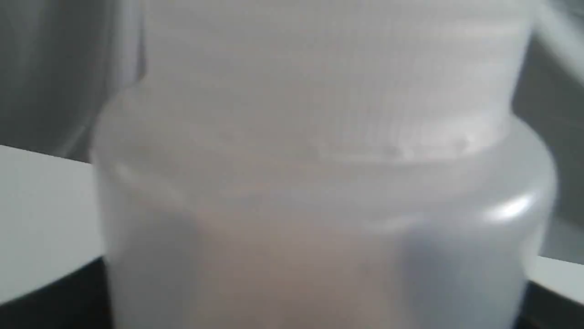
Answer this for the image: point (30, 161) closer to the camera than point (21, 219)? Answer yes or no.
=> no
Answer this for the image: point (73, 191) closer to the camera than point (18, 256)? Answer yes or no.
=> no
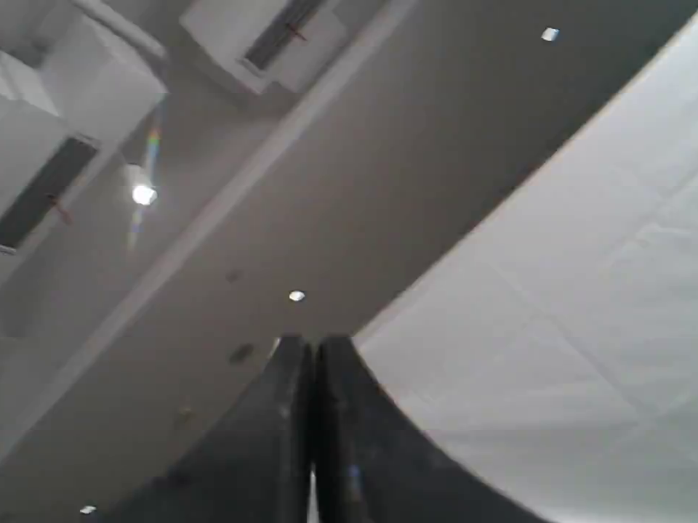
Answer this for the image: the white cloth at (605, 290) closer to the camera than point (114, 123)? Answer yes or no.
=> yes
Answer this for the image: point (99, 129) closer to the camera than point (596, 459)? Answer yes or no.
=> no
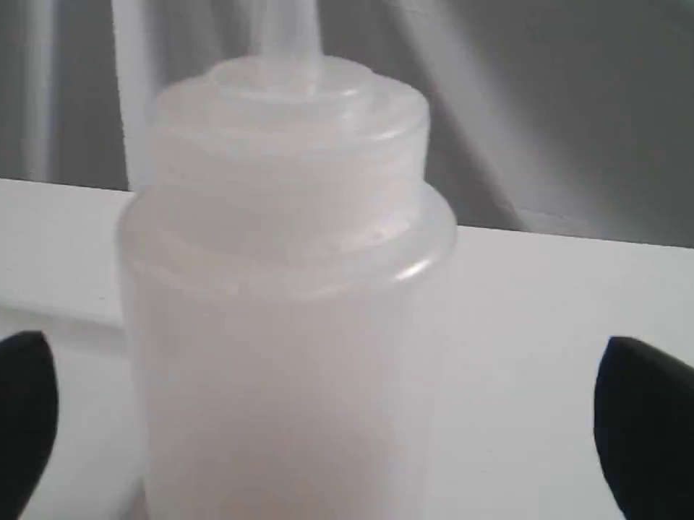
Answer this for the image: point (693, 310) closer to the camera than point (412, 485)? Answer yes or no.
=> no
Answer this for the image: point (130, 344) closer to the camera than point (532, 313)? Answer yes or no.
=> yes
